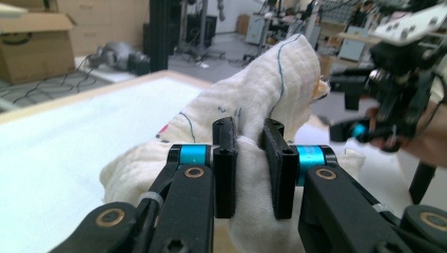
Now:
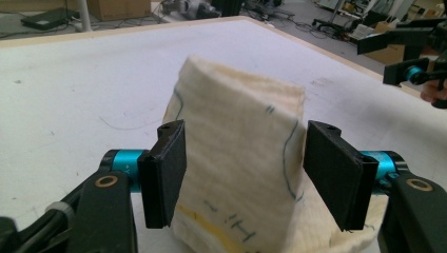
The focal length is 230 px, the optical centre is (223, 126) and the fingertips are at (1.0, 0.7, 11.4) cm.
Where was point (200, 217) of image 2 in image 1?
out of view
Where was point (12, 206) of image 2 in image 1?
out of view
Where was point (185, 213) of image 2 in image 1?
out of view
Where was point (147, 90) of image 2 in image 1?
out of view
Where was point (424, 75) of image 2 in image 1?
[368, 135]
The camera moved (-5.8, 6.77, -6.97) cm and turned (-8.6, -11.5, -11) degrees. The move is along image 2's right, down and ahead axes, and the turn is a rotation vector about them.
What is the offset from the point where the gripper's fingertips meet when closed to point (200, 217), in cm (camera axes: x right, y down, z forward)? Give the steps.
Match in image 1: out of view, so can't triangulate
Depth by eye ≈ 12.0 cm
Right of the camera = (x − centre x) × depth / focal length = (200 − 223) × 12.0 / 230 = -1.2 cm
Down from the camera = (y − centre y) × depth / focal length = (217 − 126) × 12.0 / 230 = 4.7 cm
Offset = (right, down, depth) − fingertips = (-1.2, 4.7, 12.0) − (1.0, 0.7, 11.4) = (-2.2, 4.0, 0.6) cm
Between the fingers? no
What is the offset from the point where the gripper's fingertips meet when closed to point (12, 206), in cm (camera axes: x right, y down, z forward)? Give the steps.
Match in image 1: out of view, so can't triangulate
Depth by eye ≈ 15.6 cm
Right of the camera ≈ -14.5 cm
Down from the camera ≈ 5.5 cm
Offset = (right, down, depth) − fingertips = (-14.5, 5.5, 15.6) − (1.0, 0.7, 11.4) = (-15.5, 4.8, 4.2) cm
Between the fingers? no
